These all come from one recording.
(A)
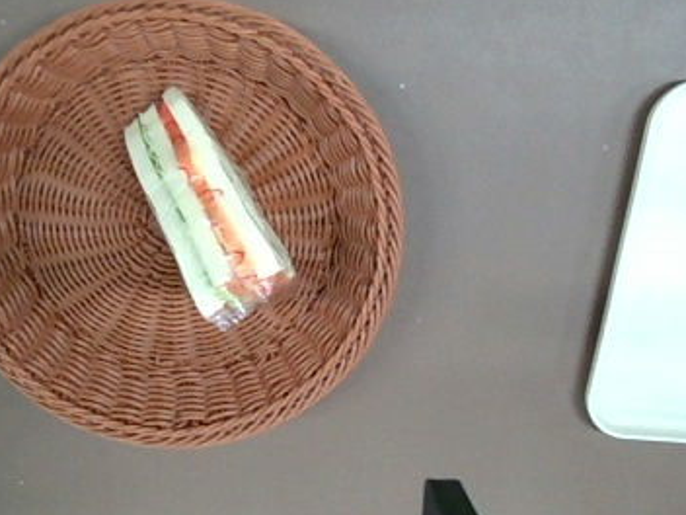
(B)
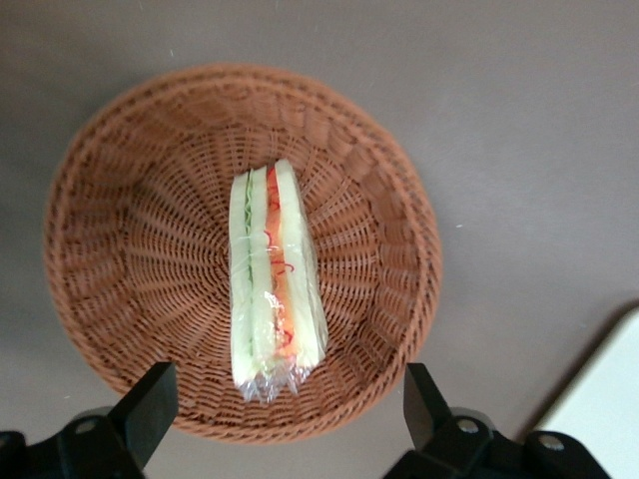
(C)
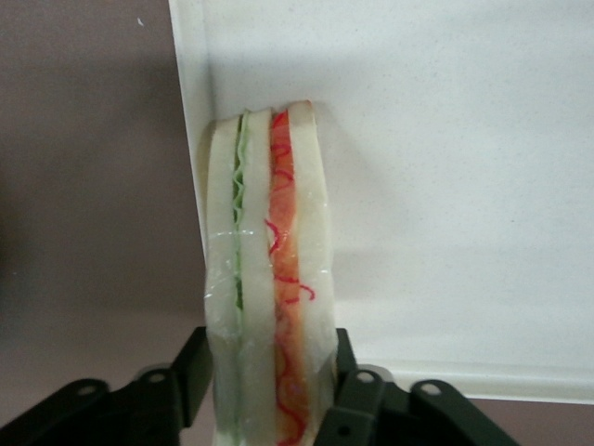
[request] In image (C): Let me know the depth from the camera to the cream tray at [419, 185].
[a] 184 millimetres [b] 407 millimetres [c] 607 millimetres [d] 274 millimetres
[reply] [a]
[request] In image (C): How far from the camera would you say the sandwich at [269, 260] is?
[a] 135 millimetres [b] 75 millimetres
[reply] [a]
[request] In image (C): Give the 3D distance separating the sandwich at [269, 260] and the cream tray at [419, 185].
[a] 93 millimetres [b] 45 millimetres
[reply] [a]
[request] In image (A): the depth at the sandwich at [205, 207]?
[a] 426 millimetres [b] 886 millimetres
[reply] [a]
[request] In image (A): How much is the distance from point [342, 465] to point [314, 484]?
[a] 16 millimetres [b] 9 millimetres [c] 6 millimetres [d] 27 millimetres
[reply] [d]
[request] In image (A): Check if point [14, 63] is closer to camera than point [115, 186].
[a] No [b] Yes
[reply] [b]
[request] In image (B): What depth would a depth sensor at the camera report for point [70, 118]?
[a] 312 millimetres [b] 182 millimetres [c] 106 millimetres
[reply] [a]
